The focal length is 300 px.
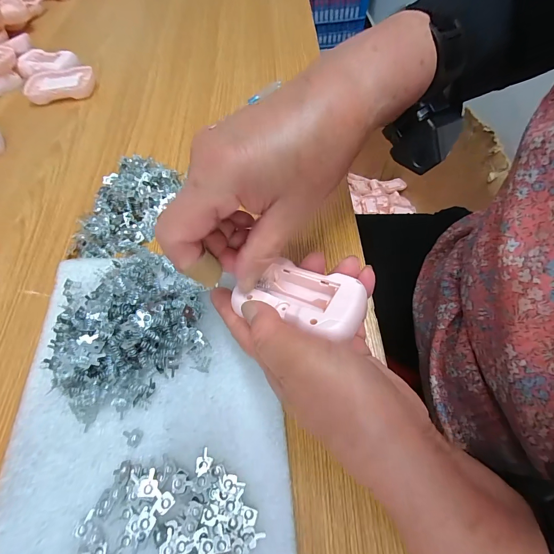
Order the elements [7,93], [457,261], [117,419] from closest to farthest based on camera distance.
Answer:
[117,419]
[457,261]
[7,93]

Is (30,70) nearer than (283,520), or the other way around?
(283,520)

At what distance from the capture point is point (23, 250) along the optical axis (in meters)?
0.302

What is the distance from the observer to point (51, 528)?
184 mm

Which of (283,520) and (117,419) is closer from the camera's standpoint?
(283,520)

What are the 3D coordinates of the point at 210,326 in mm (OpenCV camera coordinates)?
(-52, 39, 238)

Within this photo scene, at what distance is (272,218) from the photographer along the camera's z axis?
168 millimetres

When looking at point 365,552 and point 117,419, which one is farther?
point 117,419

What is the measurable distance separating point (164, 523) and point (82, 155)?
1.247 feet

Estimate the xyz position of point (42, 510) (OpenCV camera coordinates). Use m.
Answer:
(-0.146, 0.146, 0.190)

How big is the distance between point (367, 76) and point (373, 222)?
33.5 cm

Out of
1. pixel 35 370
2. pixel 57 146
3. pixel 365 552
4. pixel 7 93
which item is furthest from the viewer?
pixel 7 93

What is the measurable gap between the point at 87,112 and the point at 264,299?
0.392m

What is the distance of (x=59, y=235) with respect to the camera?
0.304m

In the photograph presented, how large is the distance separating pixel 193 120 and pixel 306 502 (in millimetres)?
408

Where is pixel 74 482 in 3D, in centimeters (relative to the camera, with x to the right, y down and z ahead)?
(-13.0, 13.2, 19.6)

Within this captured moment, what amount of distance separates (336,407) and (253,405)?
8.7 cm

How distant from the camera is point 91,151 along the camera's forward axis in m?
0.365

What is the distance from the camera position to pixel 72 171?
1.146 feet

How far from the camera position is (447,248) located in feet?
1.226

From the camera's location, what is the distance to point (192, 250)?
6.40 inches

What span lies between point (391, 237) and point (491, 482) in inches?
14.12

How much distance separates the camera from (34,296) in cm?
27.2
